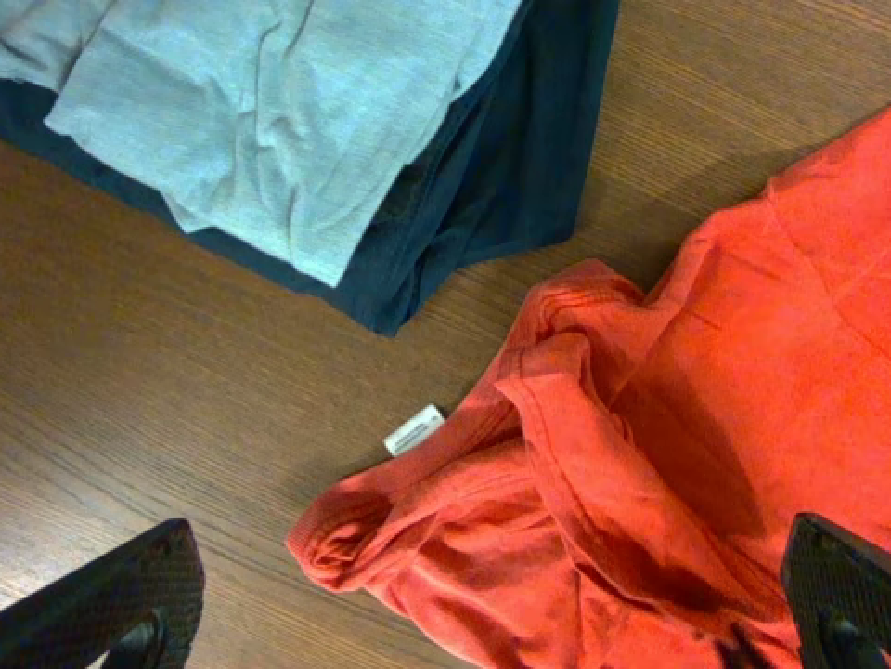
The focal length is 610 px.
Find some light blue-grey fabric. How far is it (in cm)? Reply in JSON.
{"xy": [258, 103], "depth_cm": 23.7}
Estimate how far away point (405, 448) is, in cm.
31.5
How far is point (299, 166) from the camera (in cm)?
24.0
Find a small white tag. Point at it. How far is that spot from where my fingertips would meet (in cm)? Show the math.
Where the fingertips would meet: at (493, 549), depth ≈ 9.5 cm
Small white tag: at (427, 420), depth ≈ 31.4 cm
Forward = object depth - fingertip depth = 31.4 - 9.5 = 21.9 cm
Right of the fingertips ≈ -3.6 cm
Down from the fingertips ≈ 1.0 cm
Distance = √(forward² + right² + down²) = √(21.9² + (-3.6)² + 1.0²) = 22.2 cm
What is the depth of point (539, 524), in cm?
30.3
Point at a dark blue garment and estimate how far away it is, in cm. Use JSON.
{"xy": [481, 203], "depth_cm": 28.5}
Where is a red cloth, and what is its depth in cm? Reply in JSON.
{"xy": [839, 374], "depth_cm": 30.1}
